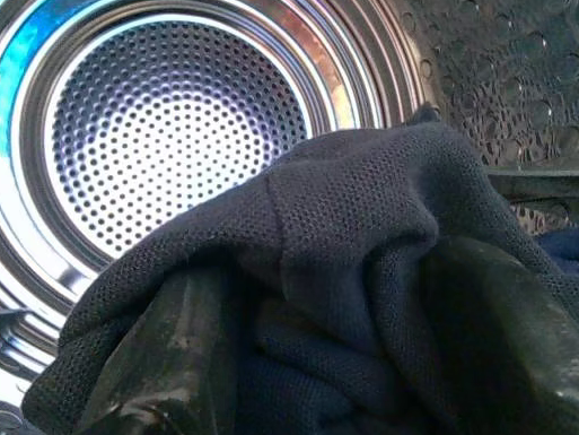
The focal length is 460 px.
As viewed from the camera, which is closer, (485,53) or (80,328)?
(80,328)

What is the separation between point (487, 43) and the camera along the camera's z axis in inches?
16.96

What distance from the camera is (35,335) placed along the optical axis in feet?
1.335

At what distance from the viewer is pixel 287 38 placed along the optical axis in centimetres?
55.3

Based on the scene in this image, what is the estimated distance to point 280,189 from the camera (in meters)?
0.077

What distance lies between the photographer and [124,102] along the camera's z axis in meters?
0.524

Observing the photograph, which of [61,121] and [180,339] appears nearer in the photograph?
[180,339]

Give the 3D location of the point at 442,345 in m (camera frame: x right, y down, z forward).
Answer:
(0.028, 0.023, 0.084)

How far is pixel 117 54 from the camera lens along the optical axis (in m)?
0.515

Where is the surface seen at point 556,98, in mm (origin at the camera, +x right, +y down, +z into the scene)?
(216, -96, 366)

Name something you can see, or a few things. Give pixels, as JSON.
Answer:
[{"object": "dark mesh garment", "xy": [345, 189]}]

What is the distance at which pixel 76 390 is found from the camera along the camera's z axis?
3.08 inches

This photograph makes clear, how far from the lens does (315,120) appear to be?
574 millimetres

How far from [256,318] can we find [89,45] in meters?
0.507

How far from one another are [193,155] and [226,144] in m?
0.042

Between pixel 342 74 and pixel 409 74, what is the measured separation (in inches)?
3.14

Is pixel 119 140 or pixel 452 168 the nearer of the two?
pixel 452 168

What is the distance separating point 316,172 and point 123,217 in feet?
1.597
